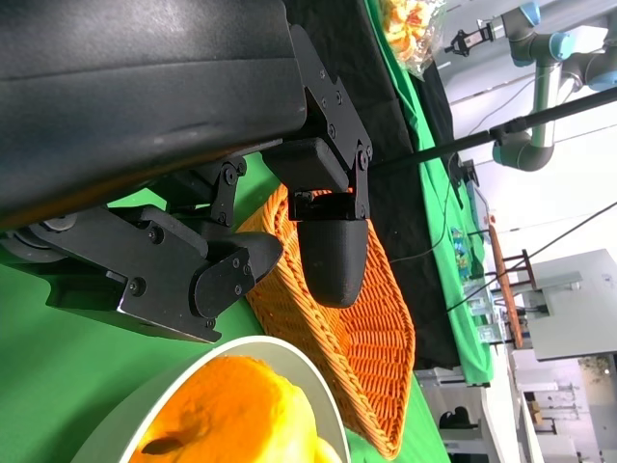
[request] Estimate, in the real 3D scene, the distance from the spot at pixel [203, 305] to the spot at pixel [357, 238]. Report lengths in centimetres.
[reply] 6.4 cm
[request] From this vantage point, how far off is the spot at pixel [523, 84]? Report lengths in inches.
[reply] 60.3 in
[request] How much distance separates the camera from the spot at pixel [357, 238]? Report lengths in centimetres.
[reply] 14.1 cm
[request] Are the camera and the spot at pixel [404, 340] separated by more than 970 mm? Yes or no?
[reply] no
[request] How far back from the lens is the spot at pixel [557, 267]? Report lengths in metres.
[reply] 1.504 m
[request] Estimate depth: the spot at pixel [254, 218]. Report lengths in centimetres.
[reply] 33.2 cm
